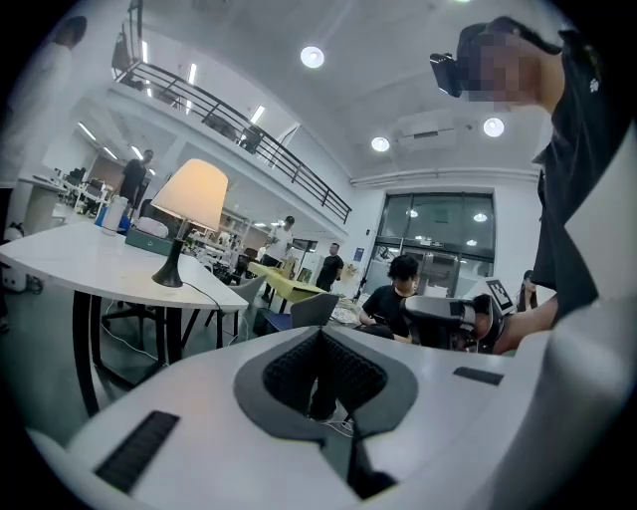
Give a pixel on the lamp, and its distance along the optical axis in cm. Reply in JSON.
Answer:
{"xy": [191, 200], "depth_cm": 29.6}

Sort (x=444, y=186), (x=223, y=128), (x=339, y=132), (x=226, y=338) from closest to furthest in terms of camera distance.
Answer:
1. (x=226, y=338)
2. (x=223, y=128)
3. (x=444, y=186)
4. (x=339, y=132)

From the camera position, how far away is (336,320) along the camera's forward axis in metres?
1.838

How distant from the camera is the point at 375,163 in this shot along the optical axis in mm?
4801

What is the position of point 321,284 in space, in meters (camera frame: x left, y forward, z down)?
(-0.072, 3.111, 0.621)

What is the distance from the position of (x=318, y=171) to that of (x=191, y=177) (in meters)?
4.755

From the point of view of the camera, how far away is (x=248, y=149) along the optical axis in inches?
117.58

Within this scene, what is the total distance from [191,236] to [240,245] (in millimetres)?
1052

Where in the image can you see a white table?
(70, 262)

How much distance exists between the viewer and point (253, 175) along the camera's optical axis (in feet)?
9.659

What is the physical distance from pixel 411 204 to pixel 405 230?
0.970 m

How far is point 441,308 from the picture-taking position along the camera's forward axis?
6.33 inches

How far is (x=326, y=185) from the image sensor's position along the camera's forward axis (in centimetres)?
454.8

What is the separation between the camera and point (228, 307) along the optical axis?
400mm

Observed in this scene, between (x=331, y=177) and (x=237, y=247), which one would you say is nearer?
(x=237, y=247)

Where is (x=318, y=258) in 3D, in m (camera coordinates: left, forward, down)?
(-0.015, 5.296, 0.131)

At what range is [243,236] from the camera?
10.337 feet

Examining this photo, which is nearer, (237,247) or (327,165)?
(237,247)

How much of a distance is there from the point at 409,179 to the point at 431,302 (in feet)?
18.086
